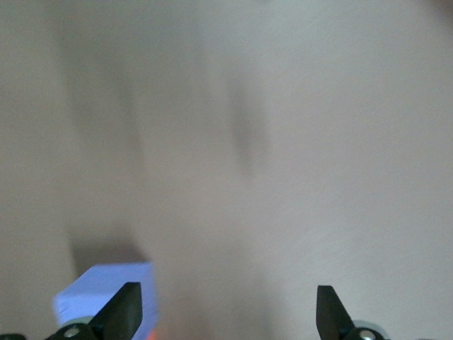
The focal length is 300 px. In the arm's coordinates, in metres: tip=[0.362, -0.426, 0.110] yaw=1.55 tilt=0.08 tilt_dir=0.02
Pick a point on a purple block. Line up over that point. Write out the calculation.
Purple block: pixel (82, 299)
Spot straight below the gripper: (237, 232)
Offset right in the image ≈ -0.120 m
Offset up in the image ≈ -0.034 m
Image right, in the arm's axes = (cos(yaw), sin(yaw)) = (cos(1.55), sin(1.55)) = (0.021, 1.000)
Image up, in the arm's axes = (-sin(yaw), cos(yaw)) = (-1.000, 0.021)
Move = offset right × image right + offset up × image up = -0.120 × (0.021, 1.000) + (-0.034) × (-1.000, 0.021) = (0.031, -0.121) m
New position = tip + move = (0.362, -0.426) + (0.031, -0.121) = (0.393, -0.547) m
Length of the move = √(0.031² + (-0.121)²) = 0.125 m
Lined up already (within 0.02 m)? 0.125 ≥ 0.02, so no
